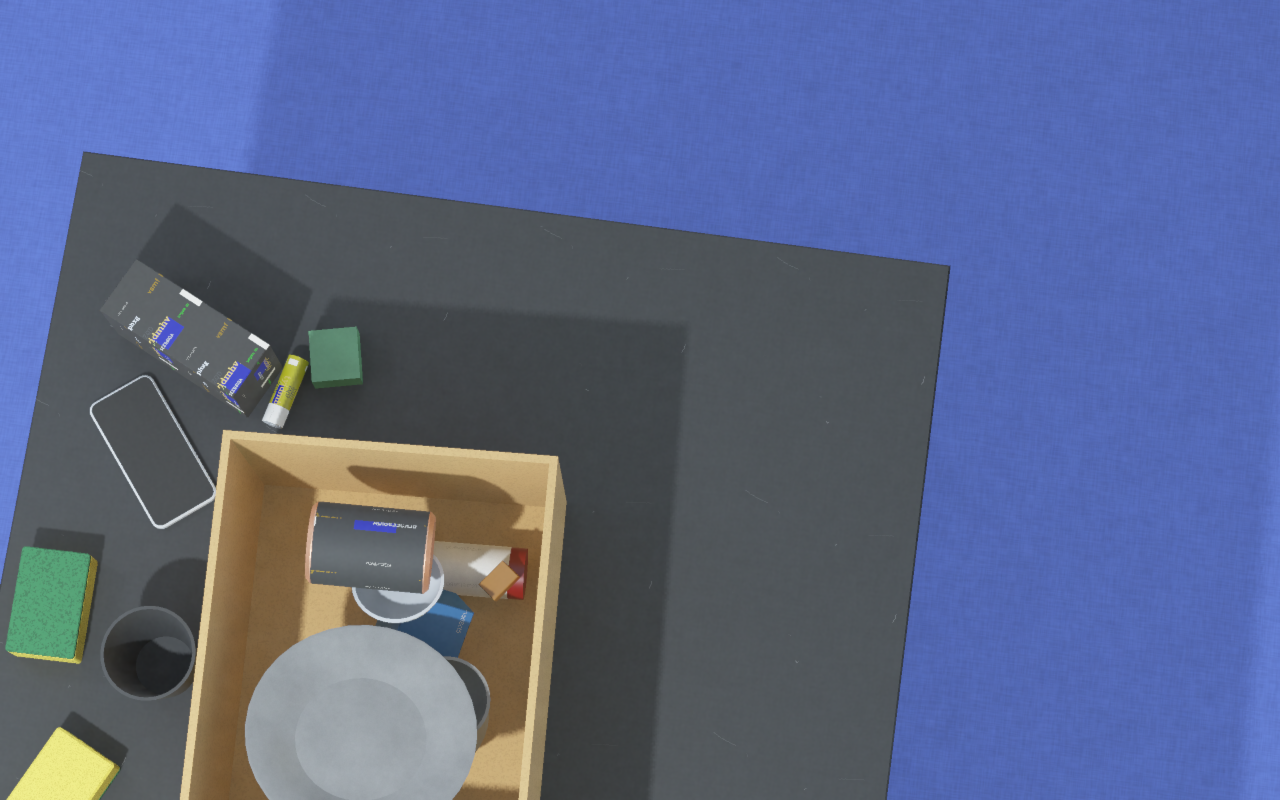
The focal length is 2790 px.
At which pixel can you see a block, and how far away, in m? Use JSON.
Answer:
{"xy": [335, 357], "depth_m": 2.705}

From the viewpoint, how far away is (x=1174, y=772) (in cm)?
346.5

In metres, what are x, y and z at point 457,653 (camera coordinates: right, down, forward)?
(-0.168, 0.234, 2.575)

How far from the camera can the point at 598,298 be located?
2.75 m

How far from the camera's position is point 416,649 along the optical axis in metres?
2.51

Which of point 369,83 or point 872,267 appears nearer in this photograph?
point 872,267

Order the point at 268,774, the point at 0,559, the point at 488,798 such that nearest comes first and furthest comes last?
1. the point at 268,774
2. the point at 488,798
3. the point at 0,559

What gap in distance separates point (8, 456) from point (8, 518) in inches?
3.17

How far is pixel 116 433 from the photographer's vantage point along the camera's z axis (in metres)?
2.71

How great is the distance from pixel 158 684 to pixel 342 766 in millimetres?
279

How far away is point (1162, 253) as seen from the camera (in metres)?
3.61

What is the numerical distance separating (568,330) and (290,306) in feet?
0.90

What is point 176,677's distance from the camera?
8.734 ft

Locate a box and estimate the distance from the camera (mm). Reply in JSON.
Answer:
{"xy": [192, 338], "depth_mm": 2640}

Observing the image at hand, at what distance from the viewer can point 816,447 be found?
271.0 centimetres

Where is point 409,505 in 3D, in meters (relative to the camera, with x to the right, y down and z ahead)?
(-0.223, 0.102, 2.698)

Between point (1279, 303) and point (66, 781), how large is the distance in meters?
1.75

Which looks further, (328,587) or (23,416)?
(23,416)

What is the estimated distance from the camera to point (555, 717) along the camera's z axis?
104.52 inches
